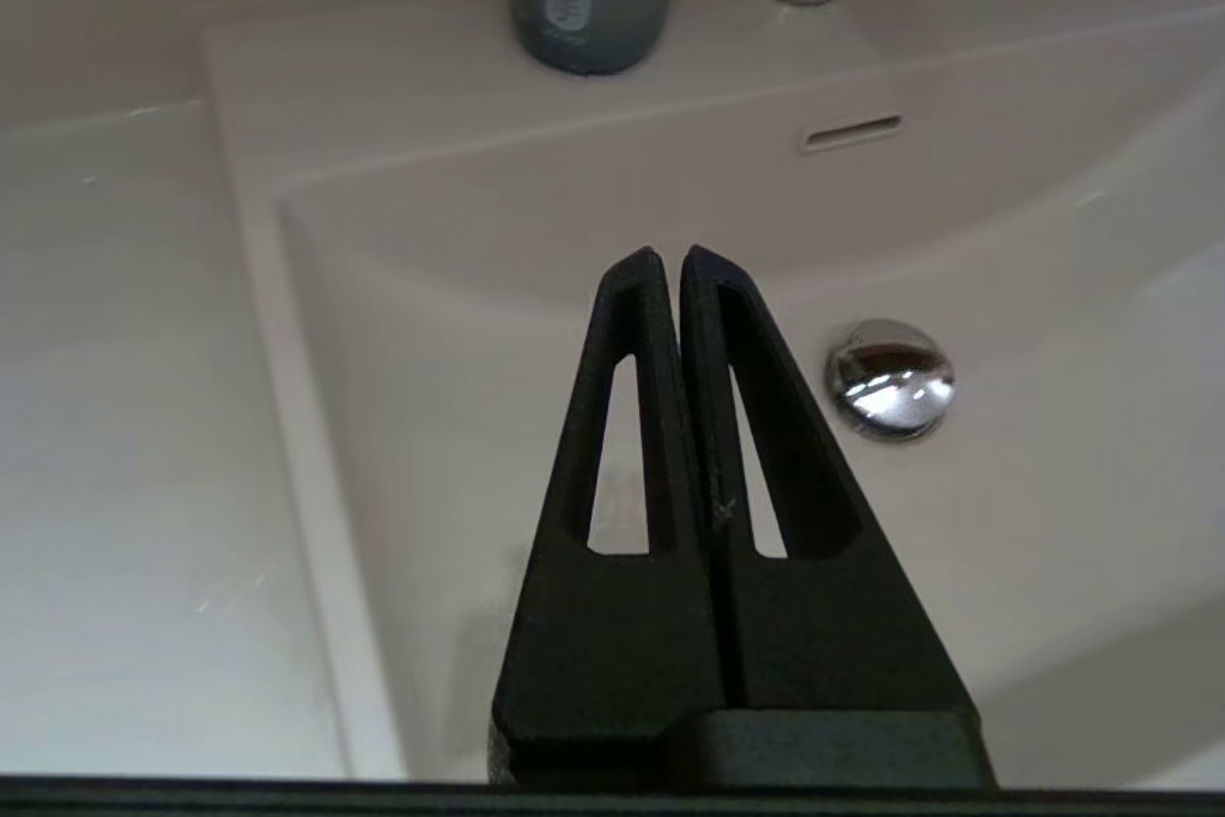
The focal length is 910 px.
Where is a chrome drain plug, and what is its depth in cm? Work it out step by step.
Pixel: (889, 376)
Opposite edges: (841, 340), (938, 423)
Size in pixels = √((938 − 841)² + (423 − 340)²) = 128 px
Actual size ≈ 6.7 cm
Distance from the camera = focal length × actual size / size in pixels = 910 × 6.7 / 128 = 47.6 cm
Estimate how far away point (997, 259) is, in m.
0.527
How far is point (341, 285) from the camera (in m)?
0.413
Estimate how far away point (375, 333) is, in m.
0.426
